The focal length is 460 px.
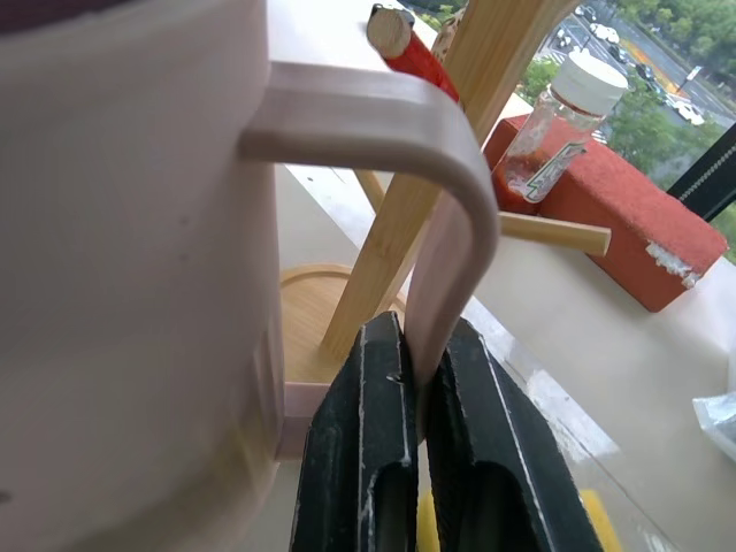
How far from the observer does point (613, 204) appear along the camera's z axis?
14.99 inches

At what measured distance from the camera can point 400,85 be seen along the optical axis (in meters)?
0.07

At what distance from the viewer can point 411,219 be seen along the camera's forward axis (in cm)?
19.0

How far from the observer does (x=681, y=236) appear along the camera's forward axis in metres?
0.38

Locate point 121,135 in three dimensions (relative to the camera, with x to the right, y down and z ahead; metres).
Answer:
(-0.030, -0.018, 0.057)

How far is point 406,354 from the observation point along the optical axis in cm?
7.4

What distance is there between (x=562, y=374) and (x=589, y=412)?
0.093 ft

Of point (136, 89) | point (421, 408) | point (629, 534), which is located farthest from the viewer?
point (629, 534)

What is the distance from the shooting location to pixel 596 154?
16.77 inches

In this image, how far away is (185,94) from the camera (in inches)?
2.25

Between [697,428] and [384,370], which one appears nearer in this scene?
[384,370]

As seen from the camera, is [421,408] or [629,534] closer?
[421,408]

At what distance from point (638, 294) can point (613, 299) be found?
3.0cm

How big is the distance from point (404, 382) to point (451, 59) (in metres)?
0.12

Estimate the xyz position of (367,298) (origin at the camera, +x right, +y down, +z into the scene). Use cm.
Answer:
(0.2, 1.1, 22.5)

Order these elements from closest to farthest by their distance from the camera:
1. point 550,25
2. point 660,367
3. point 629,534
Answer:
point 550,25 < point 629,534 < point 660,367

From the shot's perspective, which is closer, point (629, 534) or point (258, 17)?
point (258, 17)

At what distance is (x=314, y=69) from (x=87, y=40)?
0.03 m

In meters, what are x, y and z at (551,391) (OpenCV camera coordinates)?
(0.121, 0.075, 0.290)

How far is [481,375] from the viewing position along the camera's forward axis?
68mm

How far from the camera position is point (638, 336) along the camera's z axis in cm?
35.3

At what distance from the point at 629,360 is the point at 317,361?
0.774 ft

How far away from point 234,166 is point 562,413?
278 millimetres
